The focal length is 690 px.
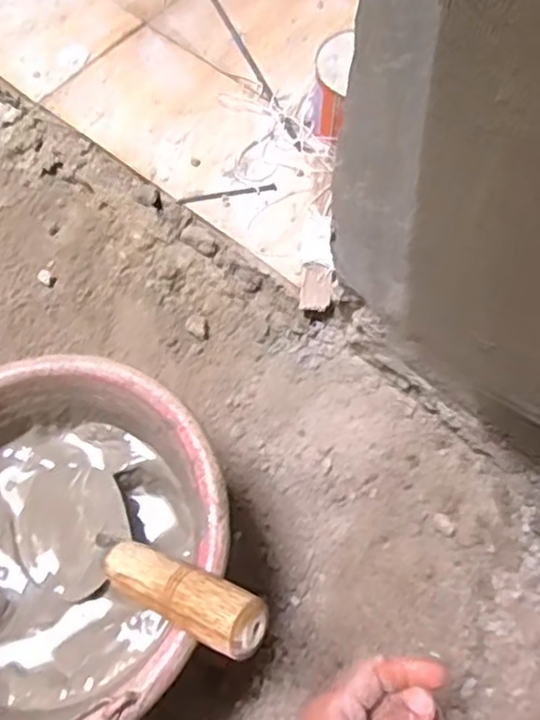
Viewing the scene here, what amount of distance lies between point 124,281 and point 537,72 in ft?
1.626

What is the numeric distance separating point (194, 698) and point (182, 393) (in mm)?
254

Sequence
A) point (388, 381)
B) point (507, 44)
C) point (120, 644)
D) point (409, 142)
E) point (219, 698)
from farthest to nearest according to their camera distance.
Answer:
1. point (388, 381)
2. point (219, 698)
3. point (120, 644)
4. point (409, 142)
5. point (507, 44)

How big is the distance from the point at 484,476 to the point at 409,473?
0.210ft

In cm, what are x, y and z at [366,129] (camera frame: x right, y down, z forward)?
(5.8, -13.9, 40.6)

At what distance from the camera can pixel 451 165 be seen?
14.80 inches

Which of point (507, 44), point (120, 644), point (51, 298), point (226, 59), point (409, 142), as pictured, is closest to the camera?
point (507, 44)

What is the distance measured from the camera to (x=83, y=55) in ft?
2.681

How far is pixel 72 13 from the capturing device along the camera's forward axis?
0.850 m

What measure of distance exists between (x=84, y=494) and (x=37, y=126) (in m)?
0.476

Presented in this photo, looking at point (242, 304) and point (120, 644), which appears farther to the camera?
point (242, 304)

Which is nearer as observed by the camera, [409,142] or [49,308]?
[409,142]

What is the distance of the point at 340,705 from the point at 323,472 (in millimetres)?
260

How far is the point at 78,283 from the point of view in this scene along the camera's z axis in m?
0.709

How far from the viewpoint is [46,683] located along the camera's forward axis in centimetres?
47.0

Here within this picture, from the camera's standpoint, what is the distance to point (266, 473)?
0.615 metres

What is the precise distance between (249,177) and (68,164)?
209 mm

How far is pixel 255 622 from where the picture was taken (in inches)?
14.37

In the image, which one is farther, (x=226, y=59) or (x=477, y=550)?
(x=226, y=59)

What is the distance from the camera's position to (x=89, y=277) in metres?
0.713

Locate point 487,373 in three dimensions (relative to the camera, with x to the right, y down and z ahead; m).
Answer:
(0.160, 0.009, 0.506)

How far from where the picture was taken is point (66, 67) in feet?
2.653

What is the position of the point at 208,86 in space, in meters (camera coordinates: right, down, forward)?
(-0.072, -0.320, 0.785)
